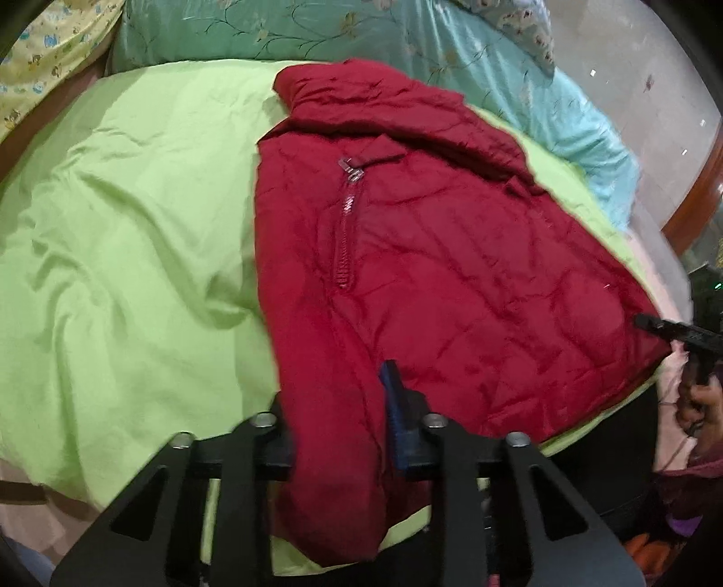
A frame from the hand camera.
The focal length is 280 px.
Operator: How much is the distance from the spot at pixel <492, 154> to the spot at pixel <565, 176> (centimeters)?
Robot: Roughly 56.7 cm.
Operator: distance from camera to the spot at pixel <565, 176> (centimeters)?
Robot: Its depth is about 60.6 cm.
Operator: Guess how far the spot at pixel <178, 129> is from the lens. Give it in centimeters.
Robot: Somewhere near 25.8 cm.
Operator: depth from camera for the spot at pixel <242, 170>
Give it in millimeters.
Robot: The depth is 250 mm.
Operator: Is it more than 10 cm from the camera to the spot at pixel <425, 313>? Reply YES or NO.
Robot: YES
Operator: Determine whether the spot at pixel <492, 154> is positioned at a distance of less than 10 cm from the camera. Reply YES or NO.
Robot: NO
